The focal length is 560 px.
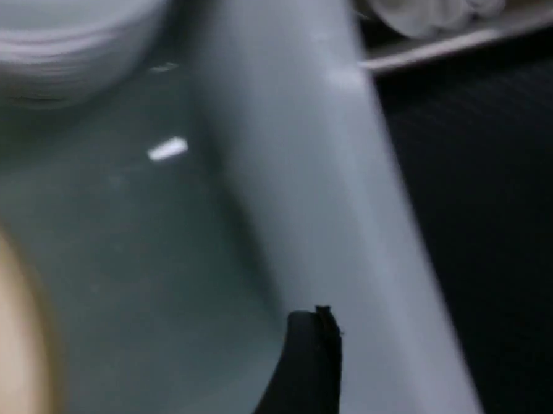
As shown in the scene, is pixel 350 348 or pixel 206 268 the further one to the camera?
pixel 206 268

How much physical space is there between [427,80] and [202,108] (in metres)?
0.16

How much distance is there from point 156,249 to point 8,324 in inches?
5.96

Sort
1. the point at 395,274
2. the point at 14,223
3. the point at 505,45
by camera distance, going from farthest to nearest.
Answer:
the point at 505,45
the point at 14,223
the point at 395,274

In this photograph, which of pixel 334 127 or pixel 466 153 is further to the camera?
pixel 466 153

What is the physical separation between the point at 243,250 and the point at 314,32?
0.505 ft

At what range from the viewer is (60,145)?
31.7 centimetres

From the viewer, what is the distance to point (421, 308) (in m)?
0.21

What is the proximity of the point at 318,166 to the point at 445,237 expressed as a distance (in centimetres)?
18.3

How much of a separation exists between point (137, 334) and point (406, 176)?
0.20 metres

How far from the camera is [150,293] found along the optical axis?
32.0cm

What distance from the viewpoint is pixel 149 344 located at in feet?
1.04

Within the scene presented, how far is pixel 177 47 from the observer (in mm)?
342

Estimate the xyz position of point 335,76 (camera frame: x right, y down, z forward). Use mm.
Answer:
(22, -50, 217)

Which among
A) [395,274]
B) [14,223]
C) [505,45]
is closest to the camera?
[395,274]

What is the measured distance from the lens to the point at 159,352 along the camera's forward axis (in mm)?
317

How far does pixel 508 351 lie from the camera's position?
383 millimetres

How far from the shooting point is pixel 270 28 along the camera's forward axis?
24.0 cm

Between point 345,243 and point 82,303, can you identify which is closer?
point 345,243

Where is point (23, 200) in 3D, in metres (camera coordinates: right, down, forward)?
(-0.141, -0.004, 0.307)

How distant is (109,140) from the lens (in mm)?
325

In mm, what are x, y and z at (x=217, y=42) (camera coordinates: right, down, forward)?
(-31, -85, 290)

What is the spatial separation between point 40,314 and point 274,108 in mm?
132
